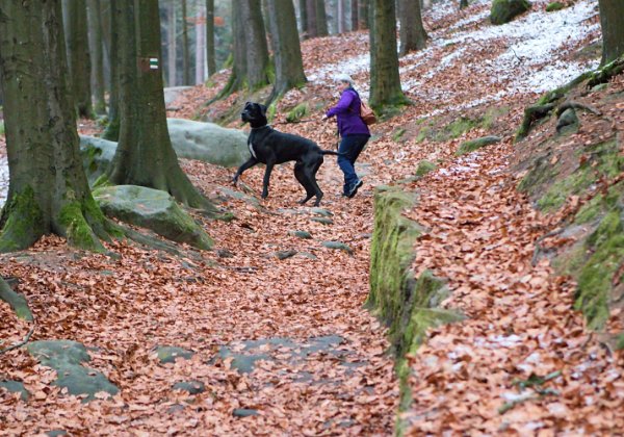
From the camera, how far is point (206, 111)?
2764cm

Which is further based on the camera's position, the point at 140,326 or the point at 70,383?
the point at 140,326

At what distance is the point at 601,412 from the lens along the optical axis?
3906 mm

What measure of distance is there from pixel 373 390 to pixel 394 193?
3.50m

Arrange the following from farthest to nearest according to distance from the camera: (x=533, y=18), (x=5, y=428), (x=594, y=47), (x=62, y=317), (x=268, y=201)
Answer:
(x=533, y=18) → (x=594, y=47) → (x=268, y=201) → (x=62, y=317) → (x=5, y=428)

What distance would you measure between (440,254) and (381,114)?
44.5 feet

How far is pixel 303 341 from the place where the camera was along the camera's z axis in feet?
24.5

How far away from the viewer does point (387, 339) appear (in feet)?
22.6

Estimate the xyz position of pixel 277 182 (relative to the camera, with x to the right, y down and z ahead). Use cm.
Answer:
(-74, -76, 1614)

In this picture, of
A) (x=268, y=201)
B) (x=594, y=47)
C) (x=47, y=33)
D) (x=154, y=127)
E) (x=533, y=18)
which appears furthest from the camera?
(x=533, y=18)

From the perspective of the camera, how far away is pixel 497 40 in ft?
77.2

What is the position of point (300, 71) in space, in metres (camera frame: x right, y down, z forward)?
(-0.37, -4.54, 23.62)

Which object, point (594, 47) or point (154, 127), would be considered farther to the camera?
point (594, 47)

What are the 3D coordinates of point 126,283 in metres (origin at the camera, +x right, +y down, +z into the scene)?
(-2.17, 0.76, 8.93)

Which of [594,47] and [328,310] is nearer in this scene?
[328,310]

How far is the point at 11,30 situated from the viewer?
8.89m

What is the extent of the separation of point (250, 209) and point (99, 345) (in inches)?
244

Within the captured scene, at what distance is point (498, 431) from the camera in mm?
3996

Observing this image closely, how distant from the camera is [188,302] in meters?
8.94

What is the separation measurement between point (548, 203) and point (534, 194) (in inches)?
21.5

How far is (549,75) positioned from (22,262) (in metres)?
13.4

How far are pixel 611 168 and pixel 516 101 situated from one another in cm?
960

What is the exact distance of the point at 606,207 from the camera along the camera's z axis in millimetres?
6125
